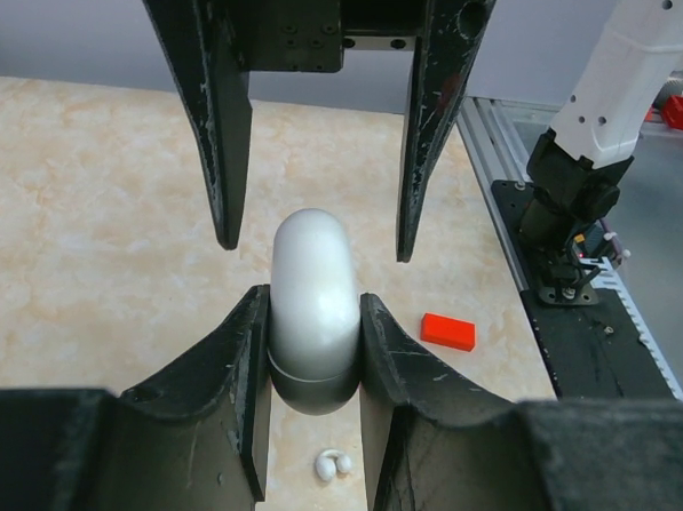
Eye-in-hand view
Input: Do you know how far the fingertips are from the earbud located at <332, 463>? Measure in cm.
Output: Approximately 28.0 cm.
